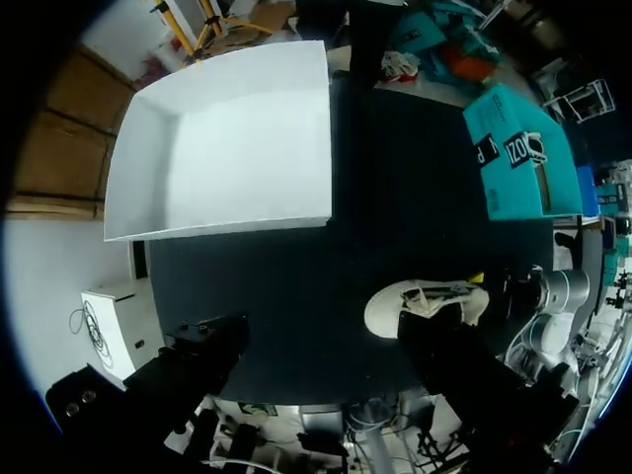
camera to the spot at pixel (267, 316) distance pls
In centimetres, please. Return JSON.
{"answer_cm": 34.8}

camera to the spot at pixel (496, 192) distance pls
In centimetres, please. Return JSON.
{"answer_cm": 32.6}

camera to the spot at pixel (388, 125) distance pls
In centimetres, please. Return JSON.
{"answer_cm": 35.2}

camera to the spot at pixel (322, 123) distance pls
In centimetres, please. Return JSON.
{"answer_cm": 34.4}

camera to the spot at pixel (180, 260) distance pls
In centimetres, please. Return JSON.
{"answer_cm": 33.7}

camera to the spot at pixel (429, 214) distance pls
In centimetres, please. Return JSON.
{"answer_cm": 35.9}

